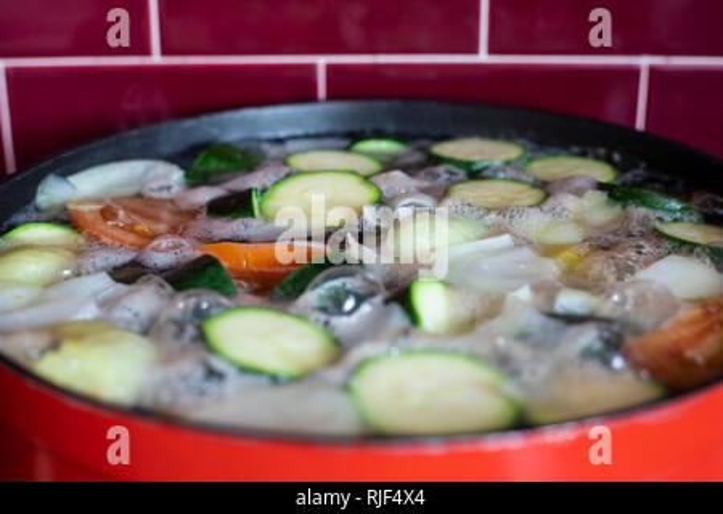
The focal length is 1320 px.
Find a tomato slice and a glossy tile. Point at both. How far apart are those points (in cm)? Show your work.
Tomato slice: pixel (127, 219), depth ≈ 48.4 cm
Glossy tile: pixel (137, 97), depth ≈ 57.5 cm
Difference across the image ≈ 5.7 cm
Depth difference = 57.5 - 48.4 = 9.1 cm
Total distance = sqrt(difference across the image^2 + depth difference^2) = sqrt(5.7^2 + 9.1^2) = 10.7 cm
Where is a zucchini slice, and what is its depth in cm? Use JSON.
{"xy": [431, 394], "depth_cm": 37.8}
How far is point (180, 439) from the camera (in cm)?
35.9
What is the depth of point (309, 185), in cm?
50.6
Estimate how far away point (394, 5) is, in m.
0.569
